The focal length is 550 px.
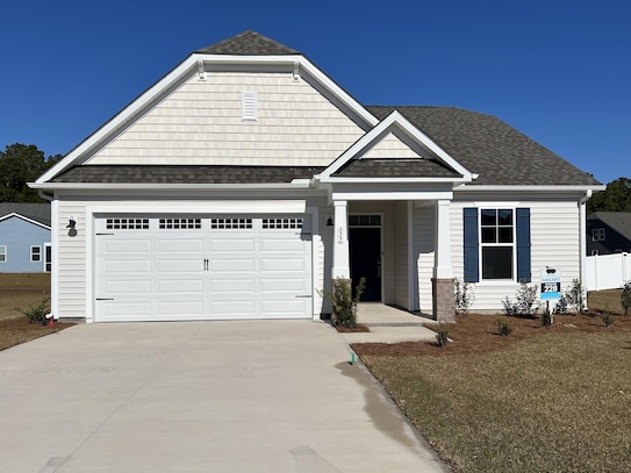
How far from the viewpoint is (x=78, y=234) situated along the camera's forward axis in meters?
12.9

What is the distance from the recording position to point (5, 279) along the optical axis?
35.8 m

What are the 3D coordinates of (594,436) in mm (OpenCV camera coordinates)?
(2518, 1805, 4955)

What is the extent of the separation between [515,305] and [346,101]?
6.89 metres

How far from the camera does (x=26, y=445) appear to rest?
4.80 metres

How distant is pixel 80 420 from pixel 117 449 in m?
1.08

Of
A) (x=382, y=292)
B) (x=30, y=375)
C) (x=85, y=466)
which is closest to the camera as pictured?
(x=85, y=466)

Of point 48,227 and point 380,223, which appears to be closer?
point 380,223

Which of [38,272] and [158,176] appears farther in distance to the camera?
[38,272]

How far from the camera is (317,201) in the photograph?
529 inches

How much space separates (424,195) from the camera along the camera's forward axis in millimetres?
12241

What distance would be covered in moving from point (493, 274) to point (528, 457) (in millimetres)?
10529

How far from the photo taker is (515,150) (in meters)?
16.5

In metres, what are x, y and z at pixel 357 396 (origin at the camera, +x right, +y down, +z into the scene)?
(0.49, 1.89, 6.43)

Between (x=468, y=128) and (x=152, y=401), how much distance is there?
47.9 feet

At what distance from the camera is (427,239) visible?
556 inches

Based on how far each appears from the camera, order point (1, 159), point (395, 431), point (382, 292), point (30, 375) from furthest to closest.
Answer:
point (1, 159)
point (382, 292)
point (30, 375)
point (395, 431)

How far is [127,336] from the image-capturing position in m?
11.0

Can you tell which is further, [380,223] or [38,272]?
[38,272]

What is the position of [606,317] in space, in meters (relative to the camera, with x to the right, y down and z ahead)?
(6.38, 1.79, 12.10)

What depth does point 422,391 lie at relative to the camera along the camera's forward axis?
649 cm

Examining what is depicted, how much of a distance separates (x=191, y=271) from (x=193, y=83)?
4.77m

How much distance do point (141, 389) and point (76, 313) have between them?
7.11 metres
